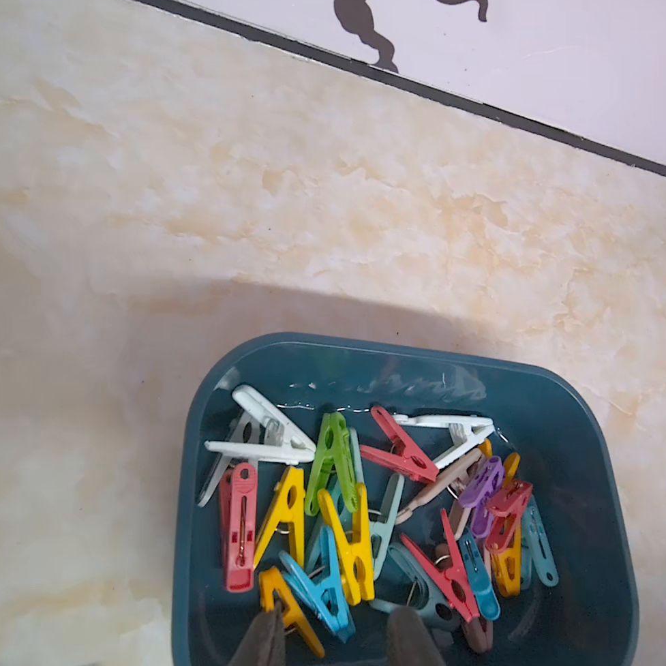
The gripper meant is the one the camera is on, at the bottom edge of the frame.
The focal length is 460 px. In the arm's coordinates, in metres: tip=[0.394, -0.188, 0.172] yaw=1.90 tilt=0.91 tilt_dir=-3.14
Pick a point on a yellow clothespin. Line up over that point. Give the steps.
Yellow clothespin: pixel (272, 579)
Going straight down, the gripper lands at: (211, 605)
Offset right in the image ≈ 0.028 m
Offset up in the image ≈ 0.011 m
Image right, in the arm's axes = (cos(yaw), sin(yaw)) = (cos(1.90), sin(1.90)) = (-0.323, 0.946)
Image up, in the arm's axes = (-sin(yaw), cos(yaw)) = (-0.946, -0.323)
Move = offset right × image right + offset up × image up = 0.028 × (-0.323, 0.946) + 0.011 × (-0.946, -0.323) = (-0.019, 0.023) m
Target = tip + move = (0.394, -0.188) + (-0.019, 0.023) = (0.375, -0.165) m
Distance to move = √((-0.019)² + 0.023²) = 0.030 m
Lined up before the move (within 0.02 m)? 0.030 ≥ 0.02, so no
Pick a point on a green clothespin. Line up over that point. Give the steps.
Green clothespin: pixel (335, 440)
Going straight down, the gripper lands at: (211, 605)
Offset right in the image ≈ 0.060 m
Offset up in the image ≈ 0.080 m
Image right, in the arm's axes = (cos(yaw), sin(yaw)) = (cos(1.90), sin(1.90)) = (-0.323, 0.946)
Image up, in the arm's axes = (-sin(yaw), cos(yaw)) = (-0.946, -0.323)
Move = offset right × image right + offset up × image up = 0.060 × (-0.323, 0.946) + 0.080 × (-0.946, -0.323) = (-0.095, 0.031) m
Target = tip + move = (0.394, -0.188) + (-0.095, 0.031) = (0.299, -0.157) m
Distance to move = √((-0.095)² + 0.031²) = 0.100 m
Lined up before the move (within 0.02 m)? 0.100 ≥ 0.02, so no
